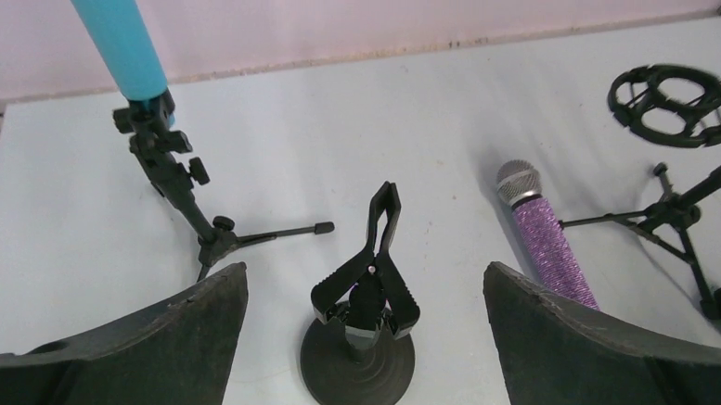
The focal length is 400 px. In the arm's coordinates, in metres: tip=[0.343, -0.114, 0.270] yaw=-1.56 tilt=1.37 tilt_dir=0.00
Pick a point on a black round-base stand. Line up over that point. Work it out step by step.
Black round-base stand: pixel (357, 380)
Spot straight below the gripper: (362, 307)
Gap right in the image ≈ 0.001 m
Gap up in the image ≈ -0.007 m
Image right, in the arm's axes = (cos(yaw), sin(yaw)) = (cos(-1.56), sin(-1.56)) = (0.011, -1.000)
Image up, in the arm's axes = (-sin(yaw), cos(yaw)) = (1.000, 0.011)
Move = gap right × image right + gap up × image up = 0.001 × (0.011, -1.000) + (-0.007) × (1.000, 0.011) = (-0.007, -0.001) m
Goal = tip + move = (0.343, -0.114) + (-0.007, -0.001) = (0.336, -0.115) m
Length of the move = √((-0.007)² + (-0.001)²) = 0.007 m
Already lined up (within 0.02 m)? 0.007 < 0.02, so yes
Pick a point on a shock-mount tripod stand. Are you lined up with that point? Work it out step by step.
Shock-mount tripod stand: pixel (675, 210)
Spot straight below the gripper: (362, 307)
Gap right in the image ≈ 0.329 m
Gap up in the image ≈ 0.150 m
Image right, in the arm's axes = (cos(yaw), sin(yaw)) = (cos(-1.56), sin(-1.56)) = (0.011, -1.000)
Image up, in the arm's axes = (-sin(yaw), cos(yaw)) = (1.000, 0.011)
Move = gap right × image right + gap up × image up = 0.329 × (0.011, -1.000) + 0.150 × (1.000, 0.011) = (0.154, -0.327) m
Goal = tip + move = (0.343, -0.114) + (0.154, -0.327) = (0.497, -0.441) m
Length of the move = √(0.154² + (-0.327)²) = 0.361 m
Lined up (within 0.02 m)? 0.361 ≥ 0.02, so no
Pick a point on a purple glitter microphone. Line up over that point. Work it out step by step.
Purple glitter microphone: pixel (519, 185)
Spot straight below the gripper: (362, 307)
Gap right in the image ≈ 0.178 m
Gap up in the image ≈ 0.193 m
Image right, in the arm's axes = (cos(yaw), sin(yaw)) = (cos(-1.56), sin(-1.56)) = (0.011, -1.000)
Image up, in the arm's axes = (-sin(yaw), cos(yaw)) = (1.000, 0.011)
Move = gap right × image right + gap up × image up = 0.178 × (0.011, -1.000) + 0.193 × (1.000, 0.011) = (0.195, -0.176) m
Goal = tip + move = (0.343, -0.114) + (0.195, -0.176) = (0.538, -0.290) m
Length of the move = √(0.195² + (-0.176)²) = 0.263 m
Already lined up (within 0.02 m)? 0.263 ≥ 0.02, so no
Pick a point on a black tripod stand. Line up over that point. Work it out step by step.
Black tripod stand: pixel (142, 120)
Spot straight below the gripper: (362, 307)
Gap right in the image ≈ -0.154 m
Gap up in the image ≈ 0.144 m
Image right, in the arm's axes = (cos(yaw), sin(yaw)) = (cos(-1.56), sin(-1.56)) = (0.011, -1.000)
Image up, in the arm's axes = (-sin(yaw), cos(yaw)) = (1.000, 0.011)
Move = gap right × image right + gap up × image up = -0.154 × (0.011, -1.000) + 0.144 × (1.000, 0.011) = (0.142, 0.156) m
Goal = tip + move = (0.343, -0.114) + (0.142, 0.156) = (0.485, 0.042) m
Length of the move = √(0.142² + 0.156²) = 0.211 m
Already lined up (within 0.02 m)? 0.211 ≥ 0.02, so no
